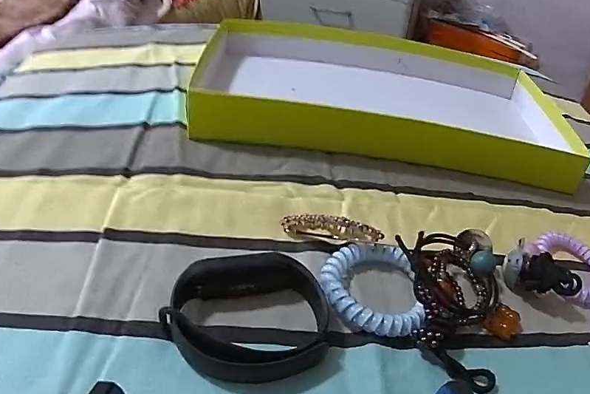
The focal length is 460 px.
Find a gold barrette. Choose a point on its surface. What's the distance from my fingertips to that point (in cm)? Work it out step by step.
Where the fingertips would meet: at (277, 382), depth ≈ 13.1 cm
Gold barrette: at (331, 227), depth ≈ 22.3 cm
Ahead = object depth - fingertip depth = 22.3 - 13.1 = 9.2 cm
Right of the fingertips ≈ 2.7 cm
Down from the fingertips ≈ -5.3 cm
Distance = √(ahead² + right² + down²) = √(9.2² + 2.7² + (-5.3)²) = 11.0 cm
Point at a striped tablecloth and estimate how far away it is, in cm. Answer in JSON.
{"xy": [27, 214], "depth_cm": 21.6}
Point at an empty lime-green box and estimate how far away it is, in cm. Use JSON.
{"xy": [382, 129], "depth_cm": 25.9}
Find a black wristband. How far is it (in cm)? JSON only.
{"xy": [249, 321], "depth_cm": 18.6}
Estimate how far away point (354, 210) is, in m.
0.239
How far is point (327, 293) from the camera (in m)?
0.190
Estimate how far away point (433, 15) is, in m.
1.150
